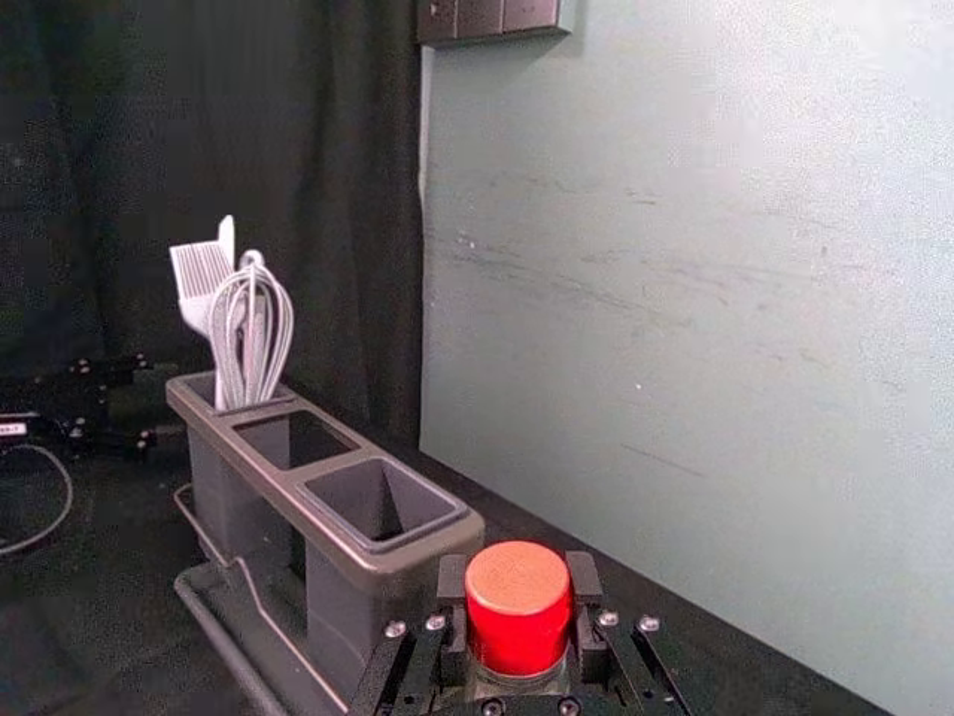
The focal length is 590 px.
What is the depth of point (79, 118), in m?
0.732
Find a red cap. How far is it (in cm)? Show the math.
Location: (509, 619)
Opposite edges: (518, 542), (518, 674)
Span in pixels = 674 - 542 = 132 px
Real span ≈ 3.0 cm
Depth = focal length * real span / span in pixels = 590 * 3.0 / 132 = 13.4 cm
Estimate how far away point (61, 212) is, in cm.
74.6
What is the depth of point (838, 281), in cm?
59.6
